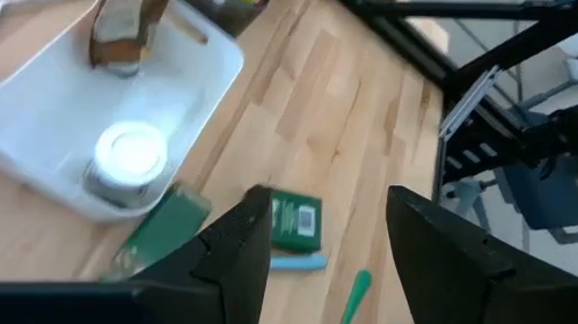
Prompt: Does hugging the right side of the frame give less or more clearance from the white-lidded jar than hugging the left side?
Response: more

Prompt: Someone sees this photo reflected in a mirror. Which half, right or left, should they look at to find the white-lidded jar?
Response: right

